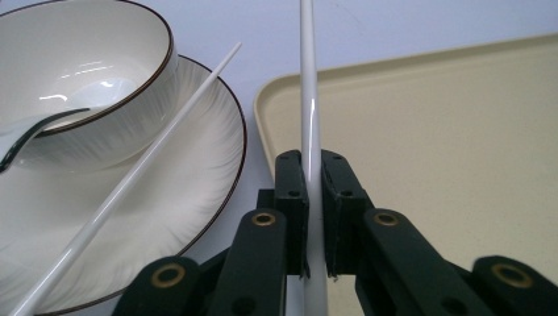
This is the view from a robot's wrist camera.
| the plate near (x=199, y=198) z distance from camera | 17.3 centimeters |
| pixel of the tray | (x=427, y=163) |
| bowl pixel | (x=84, y=73) |
